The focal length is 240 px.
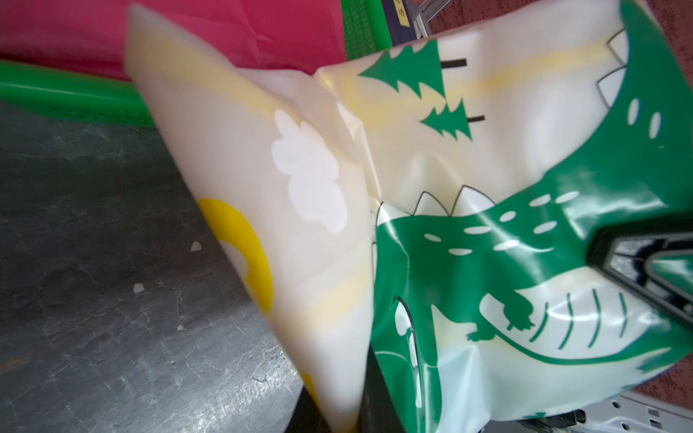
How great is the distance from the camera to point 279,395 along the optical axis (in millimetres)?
240

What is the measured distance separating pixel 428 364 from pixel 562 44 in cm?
13.9

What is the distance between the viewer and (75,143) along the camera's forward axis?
7.31 inches

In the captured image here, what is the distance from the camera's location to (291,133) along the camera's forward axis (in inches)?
2.63

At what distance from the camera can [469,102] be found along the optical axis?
0.330 feet

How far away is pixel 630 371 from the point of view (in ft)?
0.37

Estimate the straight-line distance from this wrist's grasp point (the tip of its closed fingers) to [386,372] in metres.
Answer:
0.03

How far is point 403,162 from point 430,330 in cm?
8.1

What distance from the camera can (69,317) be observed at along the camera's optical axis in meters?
0.17

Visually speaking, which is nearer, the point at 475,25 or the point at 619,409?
the point at 475,25

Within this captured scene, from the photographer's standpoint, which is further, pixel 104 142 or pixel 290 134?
pixel 104 142

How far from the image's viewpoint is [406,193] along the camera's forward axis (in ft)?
0.38

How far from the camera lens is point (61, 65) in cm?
14.1

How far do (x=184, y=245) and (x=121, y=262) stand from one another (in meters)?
0.04

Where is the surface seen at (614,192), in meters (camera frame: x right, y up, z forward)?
(0.108, 0.008, 0.097)

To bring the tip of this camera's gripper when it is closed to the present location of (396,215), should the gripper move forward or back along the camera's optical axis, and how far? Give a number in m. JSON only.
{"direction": "forward", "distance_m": 0.024}

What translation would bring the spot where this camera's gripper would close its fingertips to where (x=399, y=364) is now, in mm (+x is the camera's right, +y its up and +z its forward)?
(26, -16, 21)

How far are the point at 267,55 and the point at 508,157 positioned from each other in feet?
0.64

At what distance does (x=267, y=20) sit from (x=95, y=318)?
0.834ft

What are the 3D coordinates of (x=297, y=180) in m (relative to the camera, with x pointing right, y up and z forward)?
(-0.013, 0.009, 0.067)

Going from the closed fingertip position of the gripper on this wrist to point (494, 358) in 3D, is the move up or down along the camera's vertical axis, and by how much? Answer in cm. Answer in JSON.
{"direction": "down", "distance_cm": 1.9}

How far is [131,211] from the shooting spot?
19.8cm

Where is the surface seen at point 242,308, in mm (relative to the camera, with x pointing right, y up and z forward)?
(-98, -85, 235)

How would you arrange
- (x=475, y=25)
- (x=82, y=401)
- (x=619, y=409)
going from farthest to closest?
1. (x=619, y=409)
2. (x=82, y=401)
3. (x=475, y=25)

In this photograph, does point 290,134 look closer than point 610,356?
Yes

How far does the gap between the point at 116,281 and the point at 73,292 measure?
0.074 feet

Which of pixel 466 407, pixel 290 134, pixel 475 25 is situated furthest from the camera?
pixel 466 407
